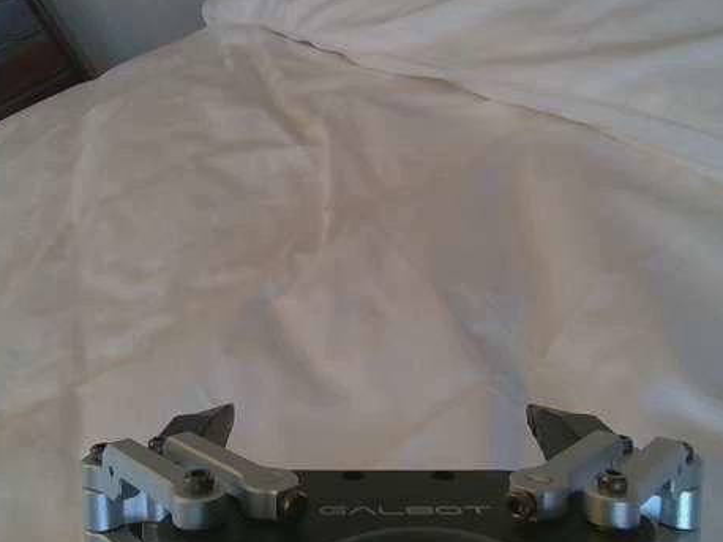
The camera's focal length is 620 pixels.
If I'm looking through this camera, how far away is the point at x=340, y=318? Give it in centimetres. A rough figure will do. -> 38
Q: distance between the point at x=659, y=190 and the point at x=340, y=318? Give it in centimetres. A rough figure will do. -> 20
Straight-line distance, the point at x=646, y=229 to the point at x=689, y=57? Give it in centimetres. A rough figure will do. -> 11
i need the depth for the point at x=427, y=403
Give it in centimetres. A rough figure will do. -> 31
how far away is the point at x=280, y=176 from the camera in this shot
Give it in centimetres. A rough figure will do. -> 60
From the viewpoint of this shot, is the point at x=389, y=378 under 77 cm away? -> Yes.
